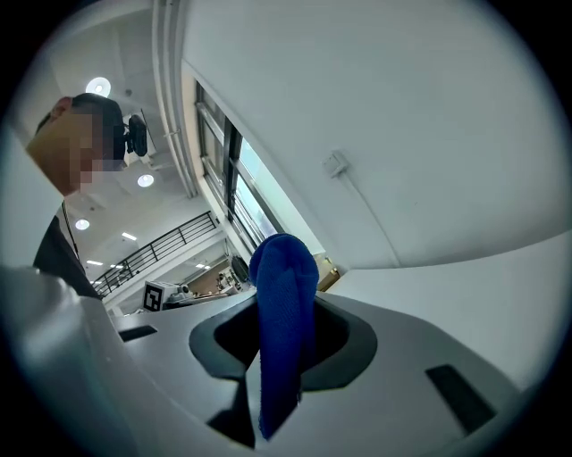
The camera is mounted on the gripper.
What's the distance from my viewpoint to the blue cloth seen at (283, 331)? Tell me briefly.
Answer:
Relative to the camera, the blue cloth seen at (283, 331) sits at a depth of 0.073m.
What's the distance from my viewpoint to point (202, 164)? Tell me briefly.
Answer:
Relative to the camera, point (202, 164) sits at a depth of 3.615m.
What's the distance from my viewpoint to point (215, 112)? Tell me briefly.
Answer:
Relative to the camera, point (215, 112) sits at a depth of 1.914m.
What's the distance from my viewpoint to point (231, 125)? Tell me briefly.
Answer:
Relative to the camera, point (231, 125) sits at a depth of 1.328m.
